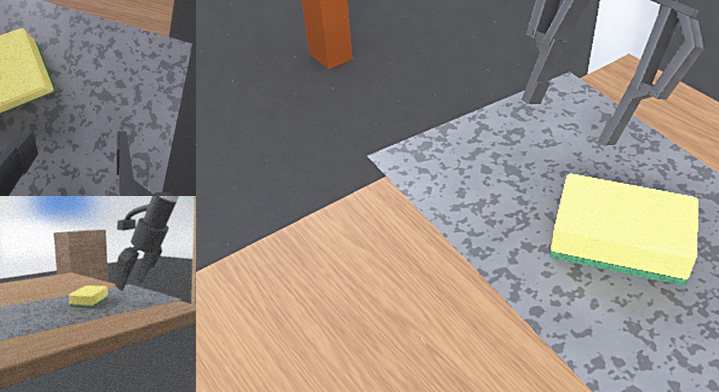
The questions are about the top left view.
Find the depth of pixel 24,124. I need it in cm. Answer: It's roughly 16.7 cm from the lens.
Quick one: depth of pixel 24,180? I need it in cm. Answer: I'd say 16.3 cm.
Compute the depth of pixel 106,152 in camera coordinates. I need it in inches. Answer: I'd estimate 6.3 in.
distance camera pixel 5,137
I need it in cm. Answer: Depth: 16.7 cm.
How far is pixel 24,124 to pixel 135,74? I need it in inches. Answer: approx 4.9 in
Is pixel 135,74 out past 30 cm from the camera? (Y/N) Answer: N.
